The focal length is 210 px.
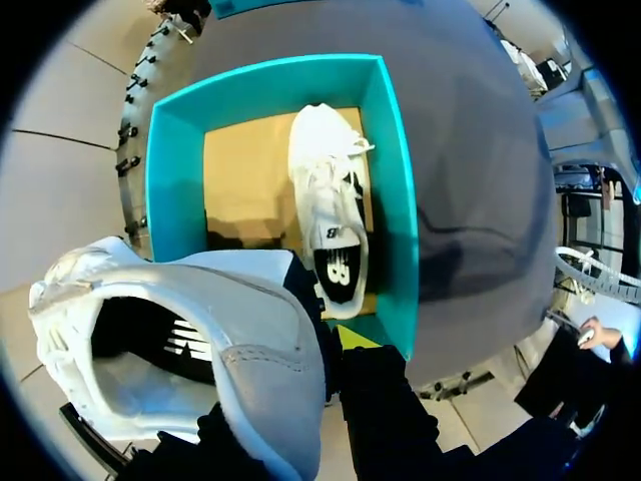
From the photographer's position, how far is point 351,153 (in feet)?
0.782

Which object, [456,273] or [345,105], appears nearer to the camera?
[345,105]

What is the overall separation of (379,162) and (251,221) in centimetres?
21.2

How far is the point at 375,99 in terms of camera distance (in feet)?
0.722

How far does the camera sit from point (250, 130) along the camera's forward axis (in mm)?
306

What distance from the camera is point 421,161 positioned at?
12.54 inches

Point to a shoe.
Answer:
(230,331)

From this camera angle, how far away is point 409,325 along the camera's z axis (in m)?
0.210

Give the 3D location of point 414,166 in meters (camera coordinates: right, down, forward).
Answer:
(0.164, -0.135, 0.320)

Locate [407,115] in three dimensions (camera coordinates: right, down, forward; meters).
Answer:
(0.160, -0.234, 0.307)

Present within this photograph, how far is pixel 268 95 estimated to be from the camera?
0.779 ft

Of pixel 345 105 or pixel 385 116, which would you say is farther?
pixel 345 105

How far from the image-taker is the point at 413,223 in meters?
0.193

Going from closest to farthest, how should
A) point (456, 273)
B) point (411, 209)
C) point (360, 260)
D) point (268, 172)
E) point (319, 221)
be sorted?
1. point (411, 209)
2. point (319, 221)
3. point (360, 260)
4. point (268, 172)
5. point (456, 273)

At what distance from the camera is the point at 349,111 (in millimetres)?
301

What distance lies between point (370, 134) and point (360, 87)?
7.5cm

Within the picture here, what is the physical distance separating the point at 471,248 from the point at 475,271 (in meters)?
0.052

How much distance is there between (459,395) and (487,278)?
5.536 feet
